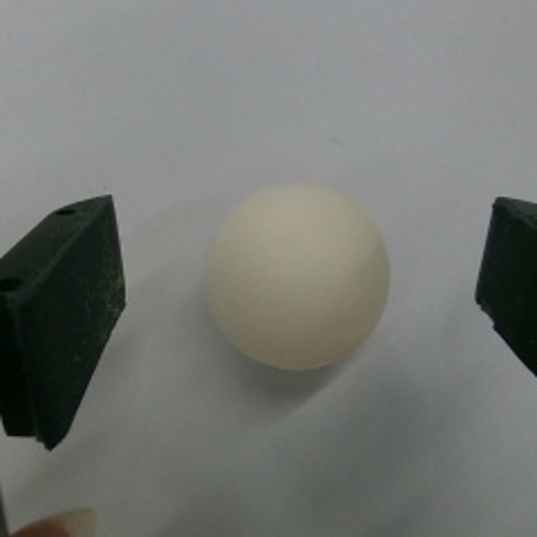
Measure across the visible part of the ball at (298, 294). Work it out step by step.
Real span: about 3.7 cm
Endpoints: (298, 184), (298, 370)
Apparent span = 370 - 184 = 186 px
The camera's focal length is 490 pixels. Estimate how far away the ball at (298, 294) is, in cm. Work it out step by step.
Depth = focal length * real span / apparent span = 490 * 3.7 / 186 = 9.7 cm
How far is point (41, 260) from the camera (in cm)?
7.3
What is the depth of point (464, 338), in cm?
12.7
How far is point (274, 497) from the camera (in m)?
0.11
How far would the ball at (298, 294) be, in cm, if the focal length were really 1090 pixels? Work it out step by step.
Depth = focal length * real span / apparent span = 1090 * 3.7 / 186 = 21.7 cm
